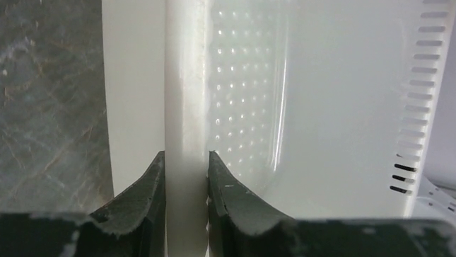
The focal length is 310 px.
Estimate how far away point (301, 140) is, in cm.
35.0
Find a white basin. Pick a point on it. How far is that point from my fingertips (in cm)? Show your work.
Where the fingertips would meet: pixel (188, 155), depth ≈ 14.9 cm
White basin: pixel (185, 52), depth ≈ 10.4 cm
Forward = object depth - fingertip depth = 10.4 - 14.9 = -4.5 cm
Right of the fingertips ≈ -0.1 cm
Down from the fingertips ≈ -4.0 cm
Distance = sqrt(forward^2 + right^2 + down^2) = sqrt((-4.5)^2 + (-0.1)^2 + (-4.0)^2) = 6.0 cm
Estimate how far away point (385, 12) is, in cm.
28.2
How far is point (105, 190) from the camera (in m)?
0.306
